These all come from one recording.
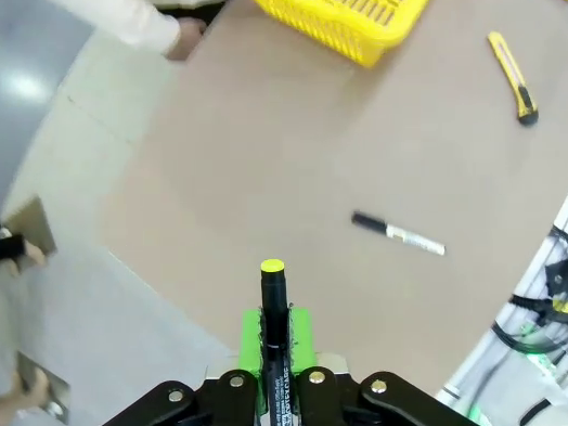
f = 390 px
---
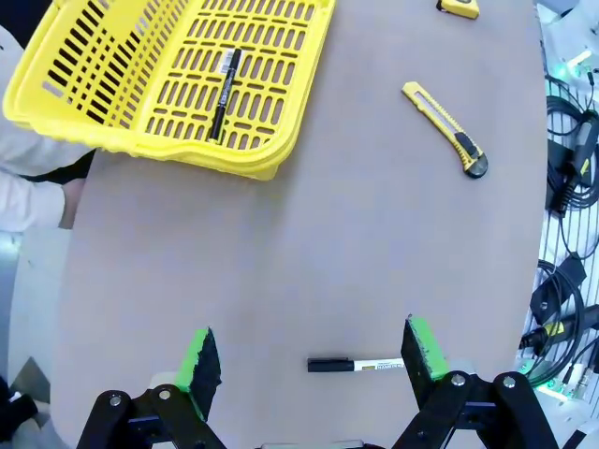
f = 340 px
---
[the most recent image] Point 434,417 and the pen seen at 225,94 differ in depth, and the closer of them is point 434,417.
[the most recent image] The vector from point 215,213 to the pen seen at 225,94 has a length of 14.1 cm.
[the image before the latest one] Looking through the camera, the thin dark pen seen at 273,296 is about 13.5 cm away.
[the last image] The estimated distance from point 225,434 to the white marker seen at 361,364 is 18.4 cm.
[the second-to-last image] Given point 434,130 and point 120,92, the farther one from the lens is point 120,92.
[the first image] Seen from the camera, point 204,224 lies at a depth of 56.7 cm.
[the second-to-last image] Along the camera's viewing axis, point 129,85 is 152.9 cm out.
